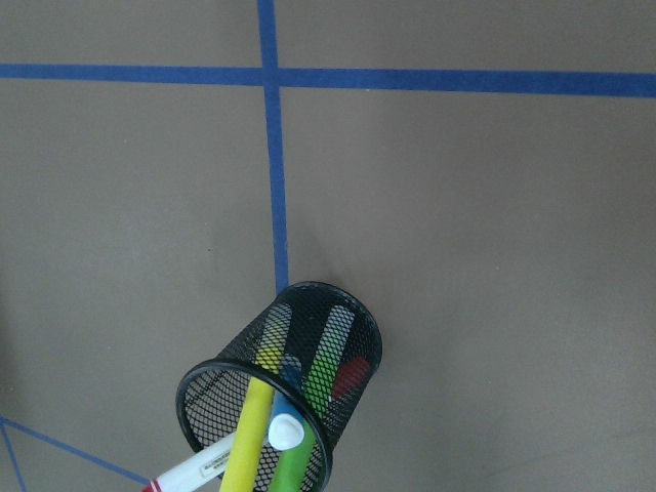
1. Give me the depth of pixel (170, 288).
362 millimeters
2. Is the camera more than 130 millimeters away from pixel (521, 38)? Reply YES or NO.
YES
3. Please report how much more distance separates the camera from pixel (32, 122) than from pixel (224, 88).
75 millimeters
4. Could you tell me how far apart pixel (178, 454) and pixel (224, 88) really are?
341 millimeters
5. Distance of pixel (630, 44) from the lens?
197 millimeters
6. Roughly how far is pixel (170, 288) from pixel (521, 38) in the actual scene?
285 millimeters
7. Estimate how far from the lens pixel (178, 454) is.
442 millimeters
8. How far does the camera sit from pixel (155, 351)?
398 millimeters
